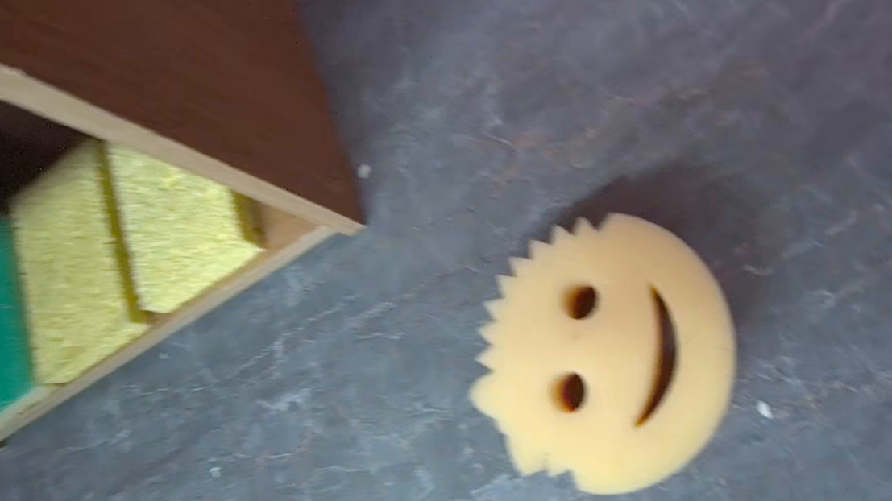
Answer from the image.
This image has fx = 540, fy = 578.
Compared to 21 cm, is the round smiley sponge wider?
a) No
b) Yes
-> a
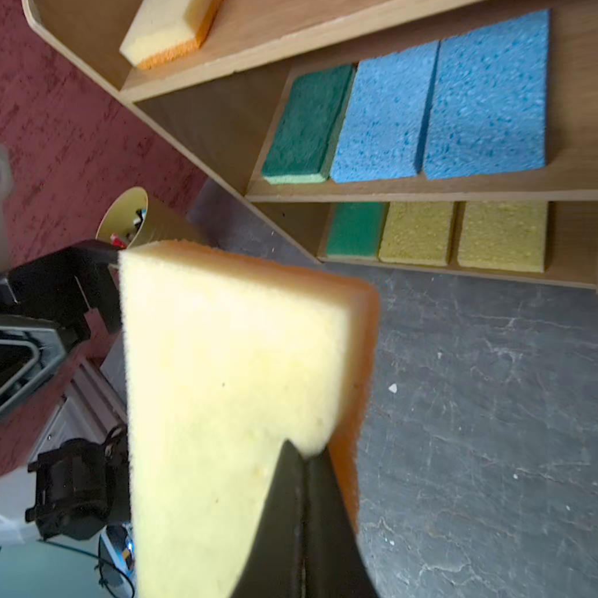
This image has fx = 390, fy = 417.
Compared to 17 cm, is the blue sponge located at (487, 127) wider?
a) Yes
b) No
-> b
